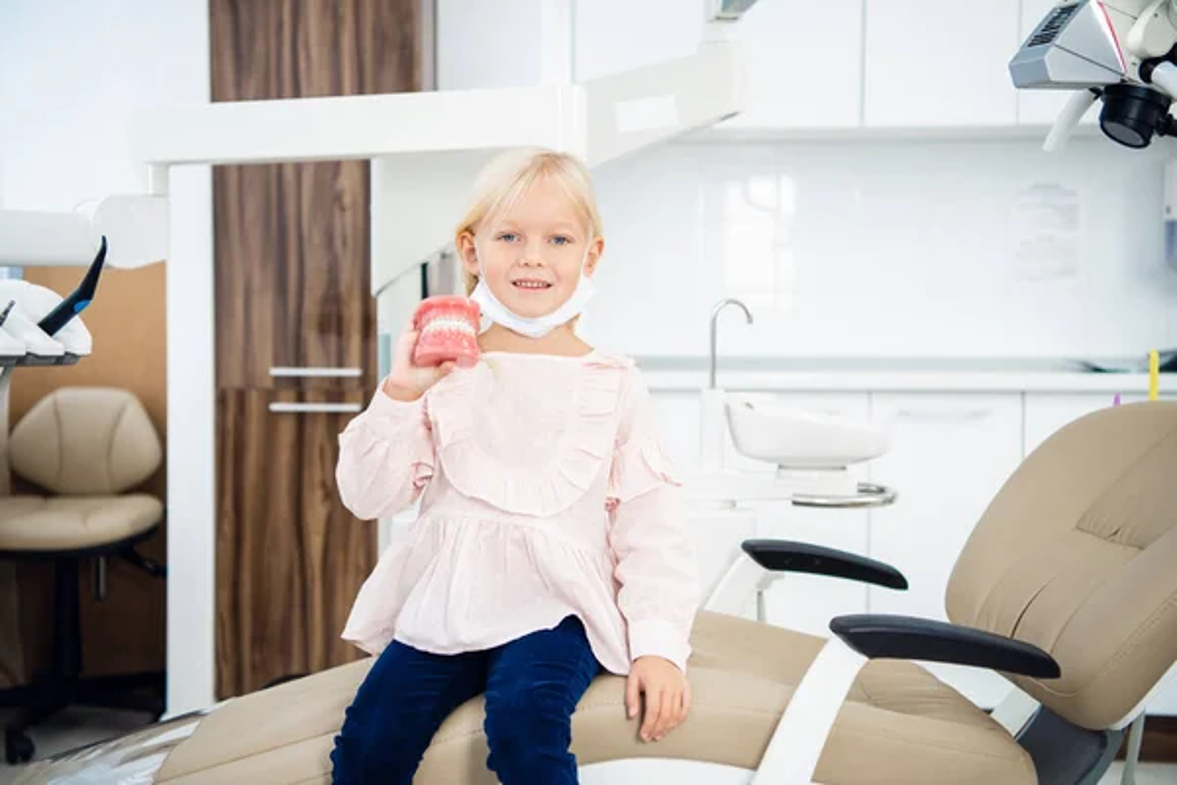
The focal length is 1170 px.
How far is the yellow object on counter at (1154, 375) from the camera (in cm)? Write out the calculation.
Opposite edges: (1154, 349), (1154, 400)
True size ~ 11.8 cm
Size in the image = 400 - 349 = 51 px
Distance from the camera = focal length * true size / size in the image = 1170 * 11.8 / 51 = 270.7 cm
